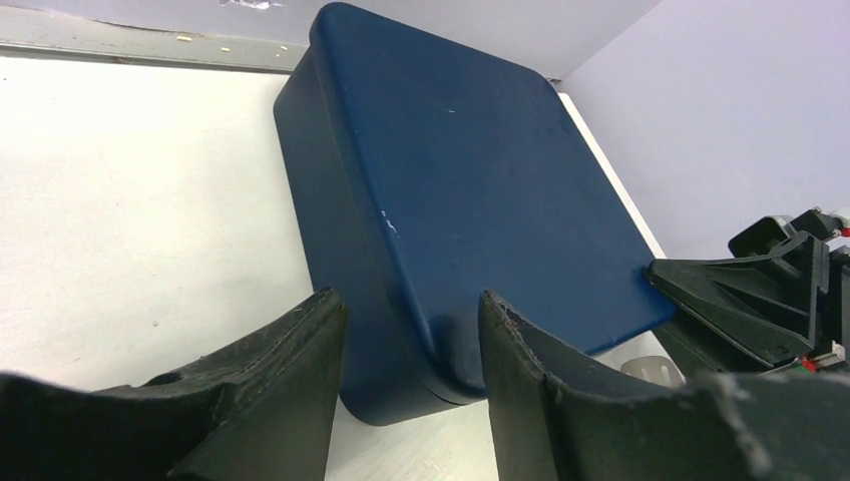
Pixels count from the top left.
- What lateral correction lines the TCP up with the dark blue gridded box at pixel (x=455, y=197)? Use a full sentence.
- Seen from the wrist camera, the dark blue gridded box at pixel (x=455, y=197) is offset from the fingertips by 1.8 centimeters to the right.
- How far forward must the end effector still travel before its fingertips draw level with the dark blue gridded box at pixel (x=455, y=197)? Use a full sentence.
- The axial distance from the jaws to the dark blue gridded box at pixel (x=455, y=197) is 4.5 centimeters.
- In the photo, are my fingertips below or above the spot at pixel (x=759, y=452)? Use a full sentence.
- In the photo, the fingertips are above the spot at pixel (x=759, y=452).
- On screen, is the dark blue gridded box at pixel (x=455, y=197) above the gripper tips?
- Yes.
